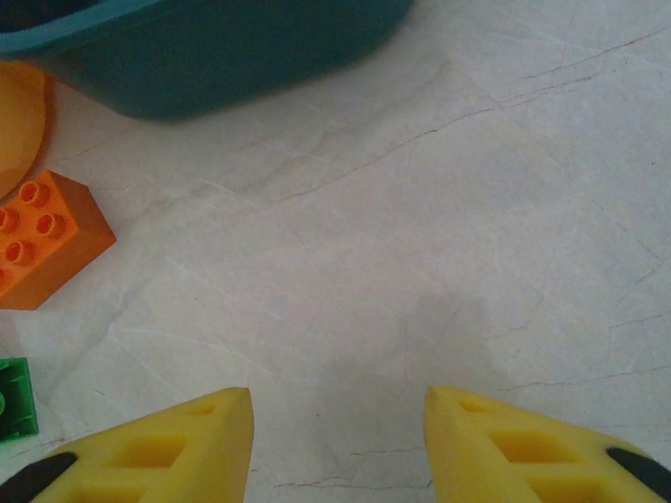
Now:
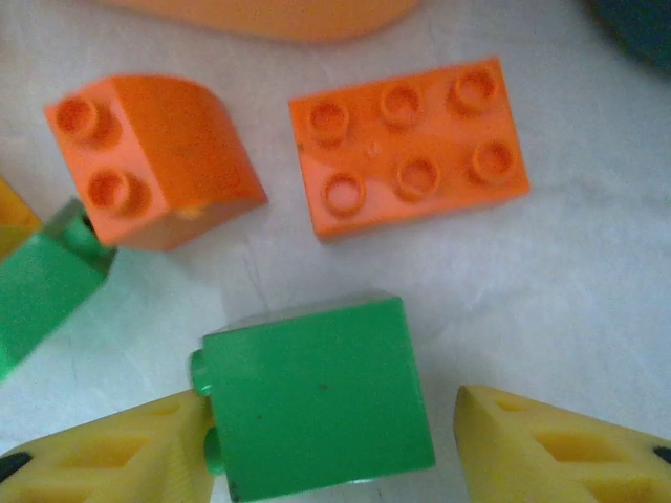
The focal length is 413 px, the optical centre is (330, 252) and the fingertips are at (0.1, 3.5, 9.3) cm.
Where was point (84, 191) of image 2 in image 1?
out of view
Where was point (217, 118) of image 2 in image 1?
out of view
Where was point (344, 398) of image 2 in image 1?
out of view
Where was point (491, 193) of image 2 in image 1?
[64, 240]
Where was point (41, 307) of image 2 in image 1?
out of view
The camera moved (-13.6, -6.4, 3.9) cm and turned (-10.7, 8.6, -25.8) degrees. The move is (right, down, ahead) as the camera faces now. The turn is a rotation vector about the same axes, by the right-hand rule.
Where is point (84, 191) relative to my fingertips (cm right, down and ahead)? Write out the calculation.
In image 1: out of view, so can't triangulate
Depth ~ 8.0 cm
Right of the camera = (x - centre x) * depth / focal length = (84 - 330) * 8.0 / 413 = -4.8 cm
Down from the camera = (y - centre y) * depth / focal length = (191 - 252) * 8.0 / 413 = -1.2 cm
Offset = (right, down, depth) - fingertips = (-4.8, -1.2, 8.0) - (0.1, 3.5, 9.3) = (-4.9, -4.7, -1.3) cm
Would closing now pinch that exact spot? no
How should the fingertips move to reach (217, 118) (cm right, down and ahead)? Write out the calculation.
In image 1: out of view, so can't triangulate
Depth ~ 10.0 cm
Right of the camera = (x - centre x) * depth / focal length = (217 - 330) * 10.0 / 413 = -2.7 cm
Down from the camera = (y - centre y) * depth / focal length = (118 - 252) * 10.0 / 413 = -3.2 cm
Offset = (right, down, depth) - fingertips = (-2.7, -3.2, 10.0) - (0.1, 3.5, 9.3) = (-2.8, -6.7, 0.7) cm
Would closing now pinch that exact spot? no
